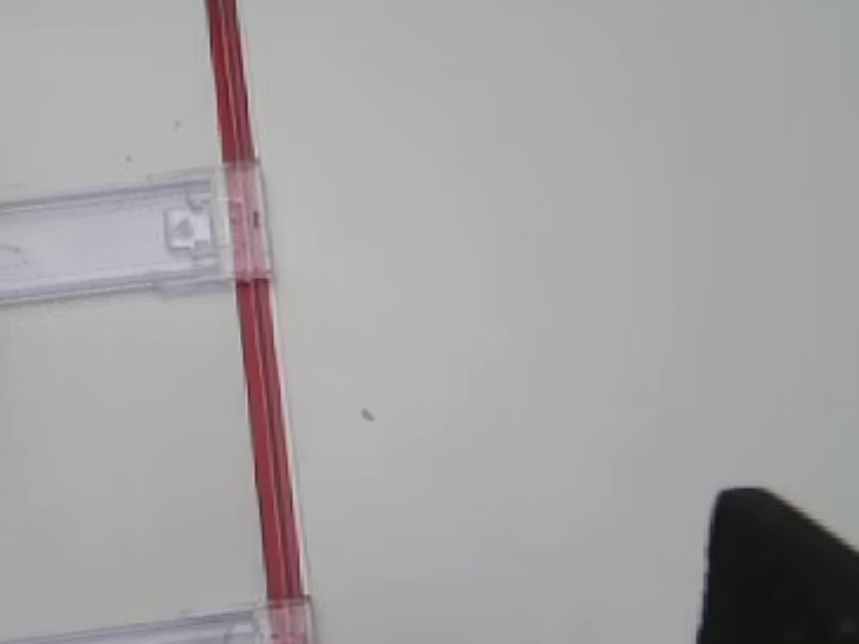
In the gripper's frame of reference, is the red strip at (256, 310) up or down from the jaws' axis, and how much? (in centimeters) 7.1 cm down
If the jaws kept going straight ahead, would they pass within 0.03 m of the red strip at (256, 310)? no
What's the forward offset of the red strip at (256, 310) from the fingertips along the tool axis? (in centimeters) around 22.3 cm
